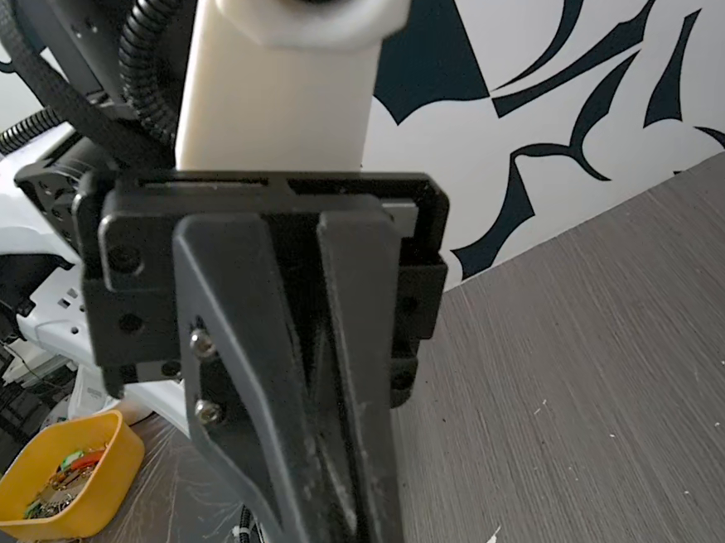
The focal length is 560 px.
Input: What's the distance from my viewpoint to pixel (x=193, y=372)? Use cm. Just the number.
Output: 14.4
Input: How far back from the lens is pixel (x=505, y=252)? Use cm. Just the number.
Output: 76.4
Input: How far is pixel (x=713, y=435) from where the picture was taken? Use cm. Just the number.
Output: 41.1
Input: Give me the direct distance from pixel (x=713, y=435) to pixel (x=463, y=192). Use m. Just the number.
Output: 0.393
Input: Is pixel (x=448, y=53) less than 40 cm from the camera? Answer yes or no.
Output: no
